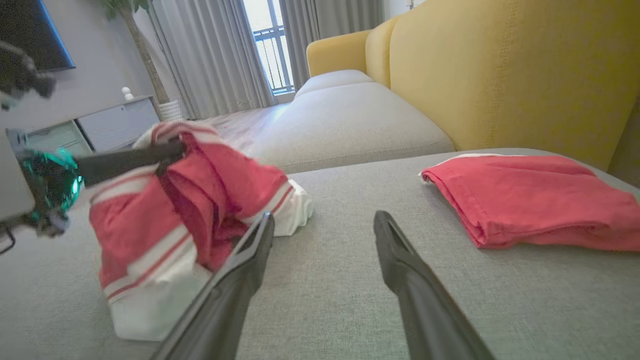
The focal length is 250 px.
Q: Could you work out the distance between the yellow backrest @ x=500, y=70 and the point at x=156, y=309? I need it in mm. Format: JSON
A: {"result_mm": 631}
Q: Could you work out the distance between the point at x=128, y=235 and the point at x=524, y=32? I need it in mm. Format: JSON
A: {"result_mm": 632}
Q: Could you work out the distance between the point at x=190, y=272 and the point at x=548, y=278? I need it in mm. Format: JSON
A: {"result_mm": 278}
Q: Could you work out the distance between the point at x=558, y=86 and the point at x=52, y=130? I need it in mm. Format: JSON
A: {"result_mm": 2683}
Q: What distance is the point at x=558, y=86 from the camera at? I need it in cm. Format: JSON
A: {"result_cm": 43.5}
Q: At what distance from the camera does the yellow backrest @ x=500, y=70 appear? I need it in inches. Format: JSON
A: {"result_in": 17.8}
